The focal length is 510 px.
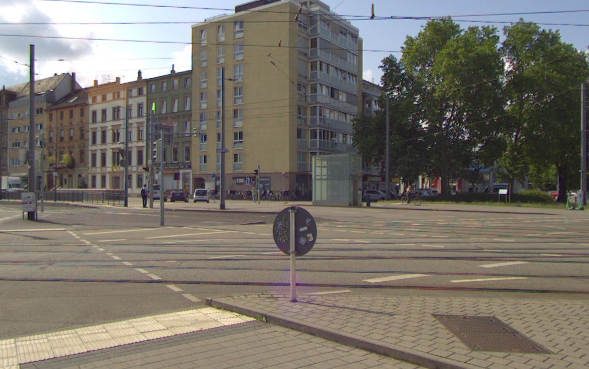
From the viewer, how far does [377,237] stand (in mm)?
14975

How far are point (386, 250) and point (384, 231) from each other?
207 inches

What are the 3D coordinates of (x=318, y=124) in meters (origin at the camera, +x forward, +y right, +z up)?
(63.56, 2.73, 7.02)

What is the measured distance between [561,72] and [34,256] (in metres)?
64.4

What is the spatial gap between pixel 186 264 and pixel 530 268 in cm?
636

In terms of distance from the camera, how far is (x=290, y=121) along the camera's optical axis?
2372 inches

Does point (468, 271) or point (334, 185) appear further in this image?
point (334, 185)

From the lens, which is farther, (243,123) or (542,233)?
(243,123)

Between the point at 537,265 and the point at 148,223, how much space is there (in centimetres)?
1220

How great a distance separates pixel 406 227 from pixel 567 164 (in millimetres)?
50865

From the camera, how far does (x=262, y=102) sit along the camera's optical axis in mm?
62341

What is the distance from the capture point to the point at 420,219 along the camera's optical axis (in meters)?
23.7

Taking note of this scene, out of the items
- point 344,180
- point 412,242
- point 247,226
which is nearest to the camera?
point 412,242

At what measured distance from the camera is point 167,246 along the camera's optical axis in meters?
11.8

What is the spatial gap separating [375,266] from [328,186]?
35.3m

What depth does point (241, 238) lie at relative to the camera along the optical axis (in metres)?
14.0

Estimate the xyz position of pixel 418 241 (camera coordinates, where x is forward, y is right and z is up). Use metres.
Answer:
(13.99, 3.22, -1.46)

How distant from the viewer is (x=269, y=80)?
61858 mm

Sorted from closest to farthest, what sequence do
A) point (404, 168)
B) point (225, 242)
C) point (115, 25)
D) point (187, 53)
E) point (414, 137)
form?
point (115, 25)
point (187, 53)
point (225, 242)
point (404, 168)
point (414, 137)

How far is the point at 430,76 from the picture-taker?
59.4m

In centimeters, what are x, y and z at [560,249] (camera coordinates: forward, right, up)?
(1316, 627, -150)

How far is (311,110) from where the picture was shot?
64144 millimetres

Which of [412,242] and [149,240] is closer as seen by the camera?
[149,240]
